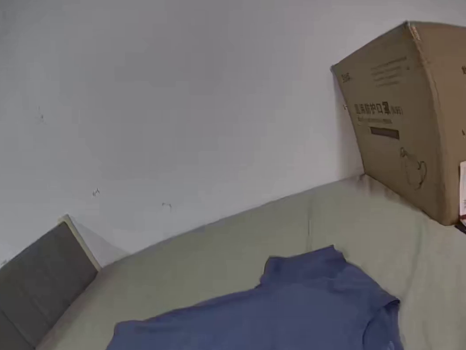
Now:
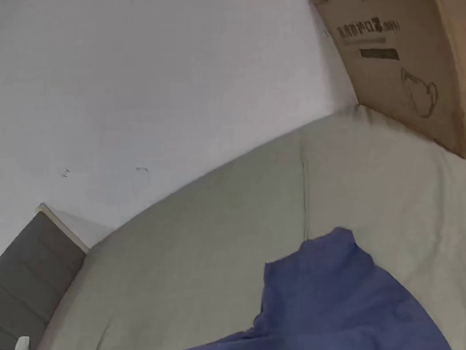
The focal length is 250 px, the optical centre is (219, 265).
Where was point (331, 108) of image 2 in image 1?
[341, 175]
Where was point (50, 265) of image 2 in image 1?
[63, 273]
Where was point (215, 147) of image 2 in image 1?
[234, 195]
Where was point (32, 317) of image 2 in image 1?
[38, 316]
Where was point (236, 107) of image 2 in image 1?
[258, 163]
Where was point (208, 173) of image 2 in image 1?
[225, 217]
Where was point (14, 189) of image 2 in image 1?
[42, 195]
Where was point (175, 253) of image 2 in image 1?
[191, 280]
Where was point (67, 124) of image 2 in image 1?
[107, 148]
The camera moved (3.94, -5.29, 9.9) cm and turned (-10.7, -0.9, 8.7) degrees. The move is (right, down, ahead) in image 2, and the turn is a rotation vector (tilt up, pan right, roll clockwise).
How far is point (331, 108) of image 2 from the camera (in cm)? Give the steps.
Match in image 1: (341, 175)
Lens distortion: too large to triangulate
Depth by eye ≈ 78.7 cm
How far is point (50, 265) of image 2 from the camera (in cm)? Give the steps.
Match in image 1: (63, 273)
Lens distortion: too large to triangulate
Depth by eye ≈ 104.2 cm
